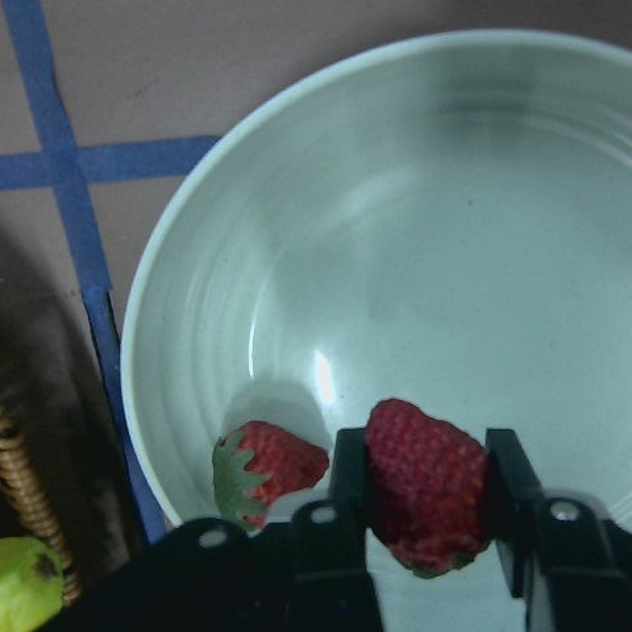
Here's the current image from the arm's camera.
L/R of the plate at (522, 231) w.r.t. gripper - right
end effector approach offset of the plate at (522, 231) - 3 cm
